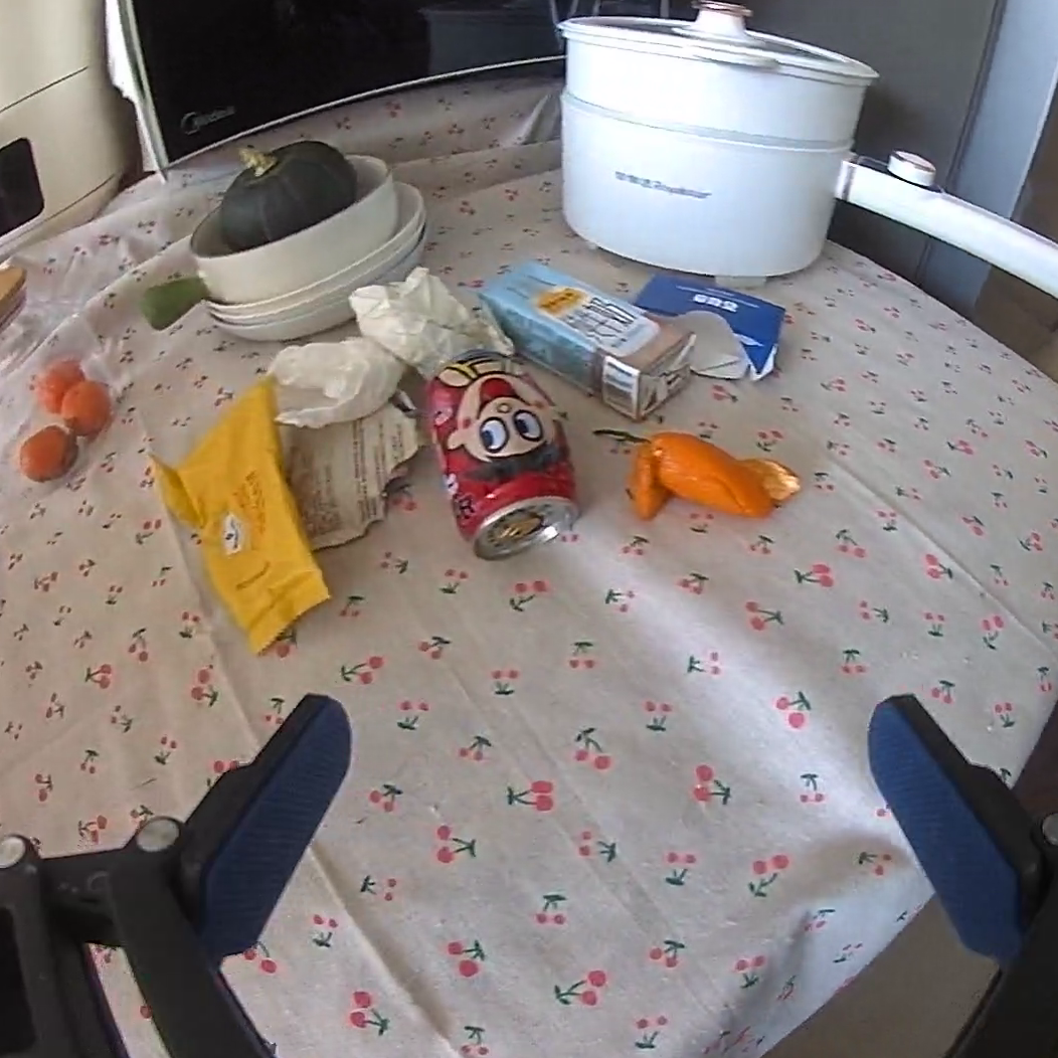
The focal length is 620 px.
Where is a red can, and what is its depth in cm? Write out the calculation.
Position in the image: (504, 460)
Endpoints: (442, 469), (564, 433)
Span in pixels = sqrt((564 - 442)^2 + (469 - 433)^2) = 127 px
Physical span ≈ 5.4 cm
Distance = focal length * physical span / span in pixels = 620 * 5.4 / 127 = 26.4 cm
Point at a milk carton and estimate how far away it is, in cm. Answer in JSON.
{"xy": [584, 334], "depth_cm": 30.8}
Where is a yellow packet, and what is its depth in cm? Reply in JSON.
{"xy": [252, 520], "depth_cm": 25.1}
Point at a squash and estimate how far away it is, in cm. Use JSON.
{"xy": [293, 198], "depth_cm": 31.3}
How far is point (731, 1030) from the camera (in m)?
0.157
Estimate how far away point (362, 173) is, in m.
0.367
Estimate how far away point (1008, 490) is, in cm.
30.6
